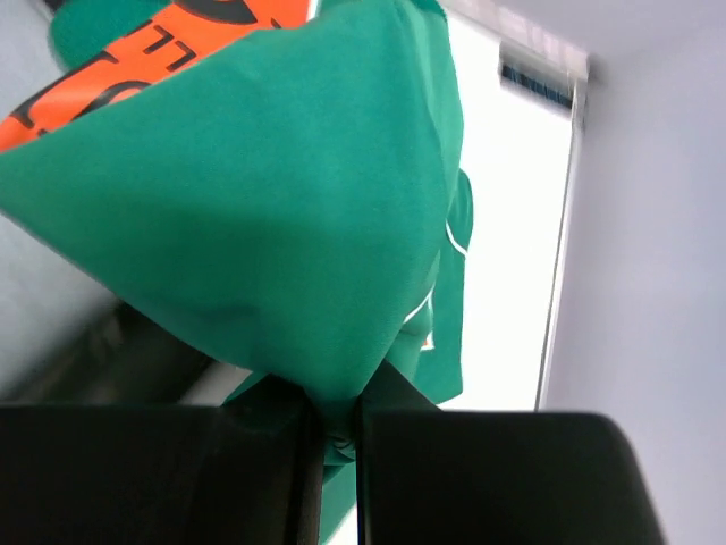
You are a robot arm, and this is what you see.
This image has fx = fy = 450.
Verify: the spot at pixel 16,359 has smaller depth from the camera than the spot at pixel 596,323. Return JSON.
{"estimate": true}

Give the pixel coordinates of a green garment. Return JSON.
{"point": [260, 216]}

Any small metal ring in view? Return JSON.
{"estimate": false}

